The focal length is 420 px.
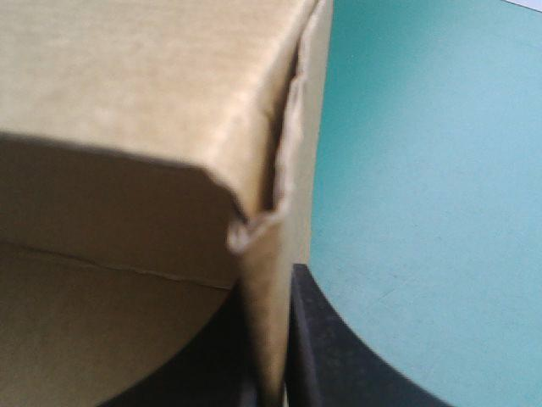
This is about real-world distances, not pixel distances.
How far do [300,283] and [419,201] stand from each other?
0.689 feet

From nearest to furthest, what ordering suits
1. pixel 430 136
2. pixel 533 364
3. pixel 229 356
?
pixel 229 356, pixel 533 364, pixel 430 136

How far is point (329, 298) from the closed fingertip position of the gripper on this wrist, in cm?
14.1

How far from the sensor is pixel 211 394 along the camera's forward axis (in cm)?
6.1

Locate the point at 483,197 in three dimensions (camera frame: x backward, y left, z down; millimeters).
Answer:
(-292, -148, 10)

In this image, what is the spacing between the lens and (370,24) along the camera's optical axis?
1.289ft

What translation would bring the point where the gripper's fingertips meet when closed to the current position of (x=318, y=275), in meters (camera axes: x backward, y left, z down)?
(-0.139, -0.029, 0.025)

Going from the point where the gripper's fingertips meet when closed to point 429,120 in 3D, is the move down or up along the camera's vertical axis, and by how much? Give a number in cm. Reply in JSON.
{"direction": "up", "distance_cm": 8.1}

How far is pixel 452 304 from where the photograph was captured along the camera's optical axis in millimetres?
253

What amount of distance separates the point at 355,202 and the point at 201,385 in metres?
0.238

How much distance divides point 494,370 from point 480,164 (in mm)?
142

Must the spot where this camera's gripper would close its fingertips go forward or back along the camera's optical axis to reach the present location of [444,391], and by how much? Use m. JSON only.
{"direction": "forward", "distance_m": 0.105}

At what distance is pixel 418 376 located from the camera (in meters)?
0.231

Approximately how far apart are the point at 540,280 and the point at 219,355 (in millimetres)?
258

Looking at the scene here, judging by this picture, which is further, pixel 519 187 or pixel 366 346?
pixel 519 187

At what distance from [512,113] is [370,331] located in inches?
8.41

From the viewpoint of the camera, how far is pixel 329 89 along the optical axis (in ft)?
1.143

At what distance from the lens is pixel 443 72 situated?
35.8 centimetres

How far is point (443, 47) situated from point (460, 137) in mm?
102

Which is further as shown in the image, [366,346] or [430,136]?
[430,136]

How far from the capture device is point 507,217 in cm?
28.4

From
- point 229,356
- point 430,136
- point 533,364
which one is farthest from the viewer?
point 430,136

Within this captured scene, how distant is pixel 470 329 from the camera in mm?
245

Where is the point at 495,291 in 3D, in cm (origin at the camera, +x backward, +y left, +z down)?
(-25.7, -13.7, 6.5)

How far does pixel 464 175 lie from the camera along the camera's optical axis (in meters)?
0.302

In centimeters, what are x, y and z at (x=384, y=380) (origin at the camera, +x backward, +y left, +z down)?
(-6.7, -1.8, 3.1)

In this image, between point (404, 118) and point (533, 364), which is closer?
point (533, 364)
